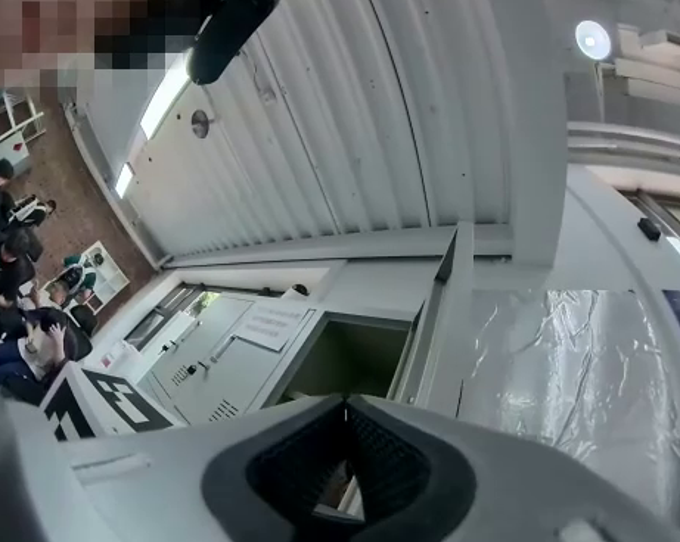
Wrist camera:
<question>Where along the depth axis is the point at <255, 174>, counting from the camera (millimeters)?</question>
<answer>1770mm, roughly.</answer>
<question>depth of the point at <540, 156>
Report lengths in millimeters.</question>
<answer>Estimated at 682mm.</answer>
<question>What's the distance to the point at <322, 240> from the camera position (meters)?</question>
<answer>1.827m from the camera.</answer>
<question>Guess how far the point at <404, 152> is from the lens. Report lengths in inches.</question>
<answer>Around 46.8in.</answer>
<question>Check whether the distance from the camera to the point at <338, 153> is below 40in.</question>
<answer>No</answer>
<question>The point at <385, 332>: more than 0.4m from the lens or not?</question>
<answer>Yes</answer>
